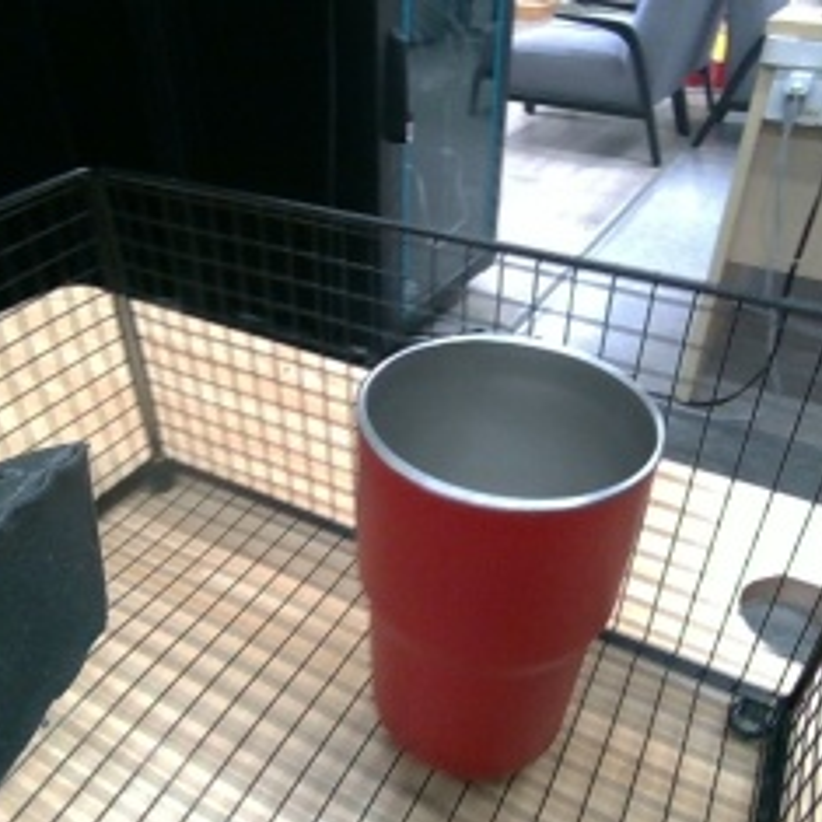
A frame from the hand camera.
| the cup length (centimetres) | 14 |
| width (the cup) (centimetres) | 8 |
